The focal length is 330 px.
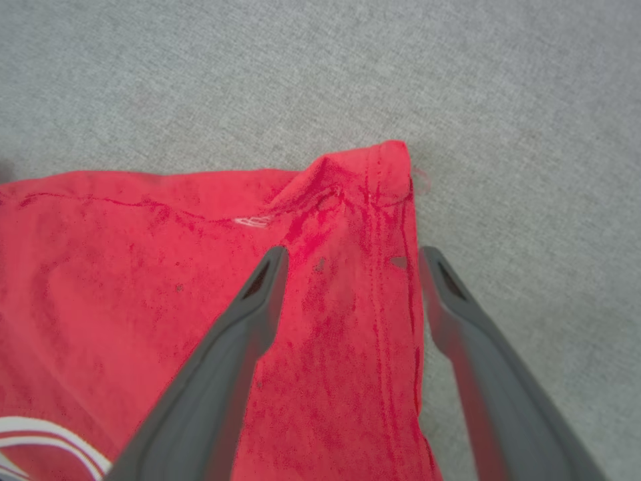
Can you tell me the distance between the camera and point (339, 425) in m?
0.161

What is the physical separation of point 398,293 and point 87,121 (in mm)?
186

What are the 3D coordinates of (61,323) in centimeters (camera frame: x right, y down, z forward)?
(-12.8, 4.1, 16.9)

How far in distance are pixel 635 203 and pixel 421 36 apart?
0.144 metres

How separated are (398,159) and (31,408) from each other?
24.7 cm

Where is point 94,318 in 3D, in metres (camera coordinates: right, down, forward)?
(-0.111, 0.038, 0.168)

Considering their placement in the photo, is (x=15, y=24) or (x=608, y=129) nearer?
(x=608, y=129)

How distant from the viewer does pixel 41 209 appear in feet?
0.573

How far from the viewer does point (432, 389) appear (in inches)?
6.49

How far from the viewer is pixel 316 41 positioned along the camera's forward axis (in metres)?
0.169

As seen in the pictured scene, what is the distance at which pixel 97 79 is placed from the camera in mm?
178

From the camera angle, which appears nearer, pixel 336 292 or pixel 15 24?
pixel 336 292

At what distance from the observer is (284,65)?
0.556 ft

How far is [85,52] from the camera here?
0.588 ft

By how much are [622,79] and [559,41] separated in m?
0.040

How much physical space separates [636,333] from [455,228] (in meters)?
0.113

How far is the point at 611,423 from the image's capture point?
0.157 meters

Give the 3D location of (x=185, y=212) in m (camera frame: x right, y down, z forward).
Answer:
(-0.067, -0.014, 0.168)

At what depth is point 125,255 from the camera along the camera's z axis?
0.171m

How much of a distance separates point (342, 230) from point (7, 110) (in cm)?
19.7
